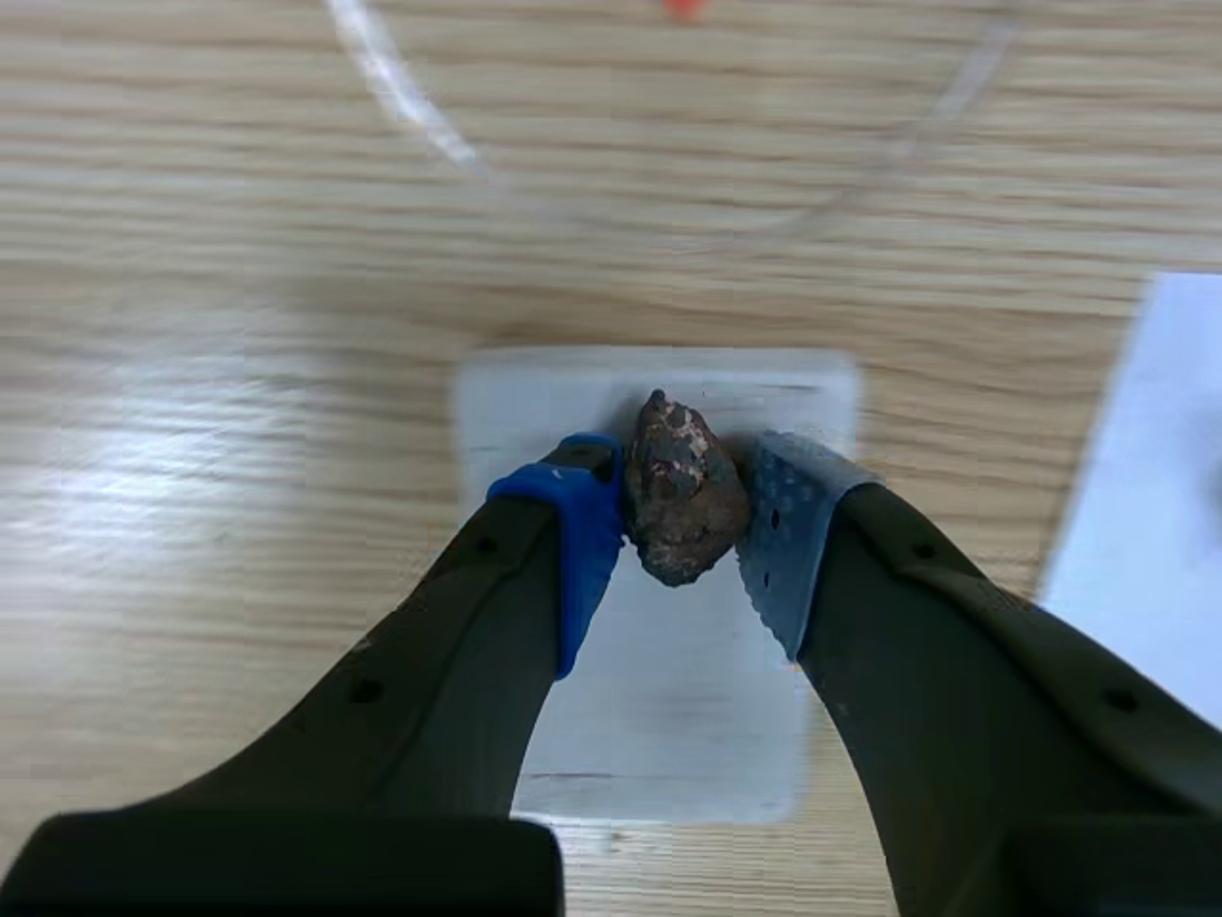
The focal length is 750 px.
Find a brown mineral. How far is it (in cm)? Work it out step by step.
Position in the image: (686, 493)
Edges: (626, 508), (732, 459)
Size in pixels = sqrt((732 - 626)**2 + (508 - 459)**2) = 117 px
Actual size ~ 2.0 cm
Depth = focal length * actual size / size in pixels = 750 * 2.0 / 117 = 12.8 cm
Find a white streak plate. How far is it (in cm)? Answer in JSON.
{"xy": [535, 411], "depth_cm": 11.2}
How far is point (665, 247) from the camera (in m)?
0.111
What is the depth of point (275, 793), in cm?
6.4
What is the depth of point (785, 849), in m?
0.177
